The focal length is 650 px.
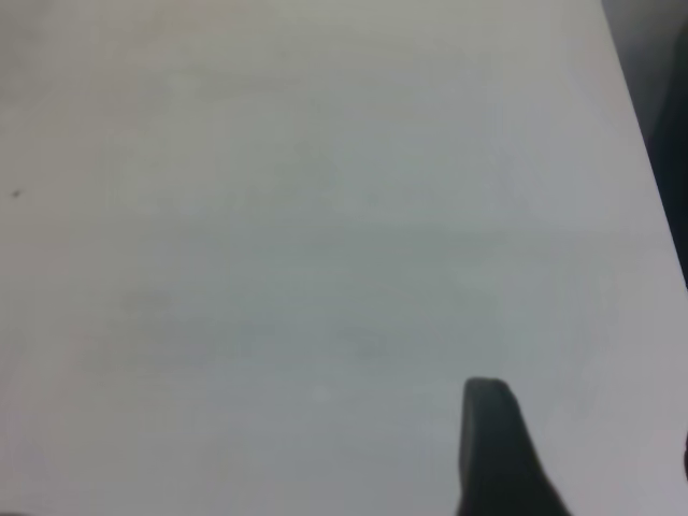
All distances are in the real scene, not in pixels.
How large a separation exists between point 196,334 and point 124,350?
5.0 centimetres

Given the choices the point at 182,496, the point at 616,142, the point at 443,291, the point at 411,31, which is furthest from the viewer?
the point at 411,31

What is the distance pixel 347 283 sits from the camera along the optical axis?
489 millimetres

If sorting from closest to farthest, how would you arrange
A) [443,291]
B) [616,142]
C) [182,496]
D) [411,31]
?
[182,496] → [443,291] → [616,142] → [411,31]

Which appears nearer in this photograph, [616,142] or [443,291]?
[443,291]

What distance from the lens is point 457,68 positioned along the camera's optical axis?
1.975 ft

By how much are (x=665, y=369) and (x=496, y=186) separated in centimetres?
18.5

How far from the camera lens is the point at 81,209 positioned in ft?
1.719

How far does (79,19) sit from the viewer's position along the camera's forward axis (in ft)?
2.084

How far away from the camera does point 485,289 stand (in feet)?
1.595

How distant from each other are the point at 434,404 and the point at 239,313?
154 millimetres

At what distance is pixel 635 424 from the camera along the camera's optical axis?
0.436 meters

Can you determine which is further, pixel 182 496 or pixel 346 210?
pixel 346 210

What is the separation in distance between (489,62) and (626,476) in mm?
373

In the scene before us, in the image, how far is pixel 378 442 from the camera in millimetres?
430

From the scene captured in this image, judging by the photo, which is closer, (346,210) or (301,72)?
(346,210)

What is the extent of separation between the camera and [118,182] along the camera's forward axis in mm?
537

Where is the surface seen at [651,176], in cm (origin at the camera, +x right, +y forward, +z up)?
(25.6, 53.8, 7.1)

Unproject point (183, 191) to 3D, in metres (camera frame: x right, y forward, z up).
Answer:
(-0.126, 0.532, 0.058)

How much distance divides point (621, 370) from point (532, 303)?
74 mm

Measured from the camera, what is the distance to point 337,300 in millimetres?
482

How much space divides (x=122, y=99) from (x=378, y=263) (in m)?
0.280

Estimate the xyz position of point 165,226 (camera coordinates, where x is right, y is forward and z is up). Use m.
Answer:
(-0.136, 0.516, 0.029)
